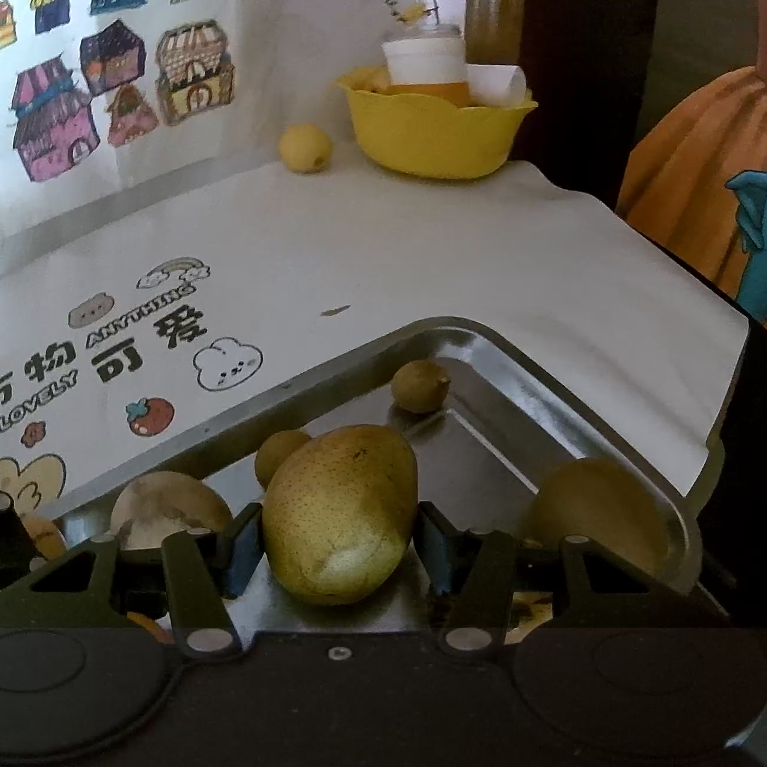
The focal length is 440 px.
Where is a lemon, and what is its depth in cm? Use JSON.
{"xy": [306, 148], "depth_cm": 39.1}
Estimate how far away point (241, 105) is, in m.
0.367
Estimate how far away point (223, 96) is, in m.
0.347
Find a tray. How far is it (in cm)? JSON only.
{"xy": [492, 462], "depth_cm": 20.1}
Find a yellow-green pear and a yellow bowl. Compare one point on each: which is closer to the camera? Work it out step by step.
Yellow-green pear: at (341, 520), depth ≈ 11.4 cm
Yellow bowl: at (436, 130), depth ≈ 33.4 cm
Compare the depths: 11.4 < 33.4
Closer to the camera: yellow-green pear
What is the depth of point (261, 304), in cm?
28.2
